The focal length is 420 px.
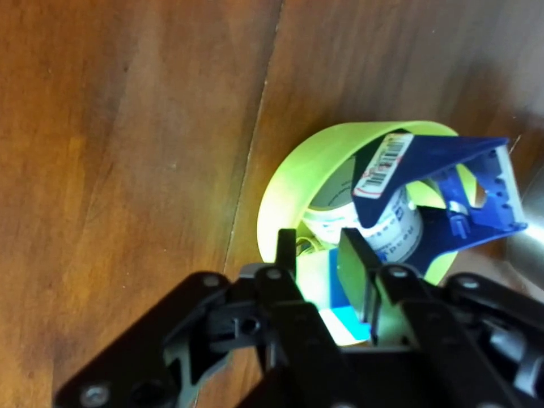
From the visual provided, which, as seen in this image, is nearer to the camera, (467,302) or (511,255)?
(467,302)

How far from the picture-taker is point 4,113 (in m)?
0.14

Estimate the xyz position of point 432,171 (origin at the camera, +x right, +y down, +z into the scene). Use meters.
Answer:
(0.063, -0.013, 0.169)

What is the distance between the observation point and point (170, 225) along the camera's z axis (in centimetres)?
19.1

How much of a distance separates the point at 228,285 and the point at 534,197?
0.30m

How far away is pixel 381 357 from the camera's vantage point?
9.5cm

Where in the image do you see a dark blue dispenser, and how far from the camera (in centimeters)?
(409, 170), 17.4 centimeters

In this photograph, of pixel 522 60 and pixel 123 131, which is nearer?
pixel 123 131

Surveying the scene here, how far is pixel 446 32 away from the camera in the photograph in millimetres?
235

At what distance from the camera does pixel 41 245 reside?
16.4 centimetres

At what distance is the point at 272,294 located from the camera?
0.12 metres

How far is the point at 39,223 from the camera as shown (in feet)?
0.53

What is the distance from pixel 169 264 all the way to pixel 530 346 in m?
0.15

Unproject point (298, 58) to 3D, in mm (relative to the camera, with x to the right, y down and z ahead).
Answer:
(12, -67, 193)

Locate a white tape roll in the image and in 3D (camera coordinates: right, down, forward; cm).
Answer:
(395, 227), at (5.6, 1.1, 19.4)

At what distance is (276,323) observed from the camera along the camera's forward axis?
9.9 cm

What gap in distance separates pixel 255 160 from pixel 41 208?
9.6 cm

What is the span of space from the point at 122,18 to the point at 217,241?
0.358 feet

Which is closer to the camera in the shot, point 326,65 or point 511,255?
point 326,65
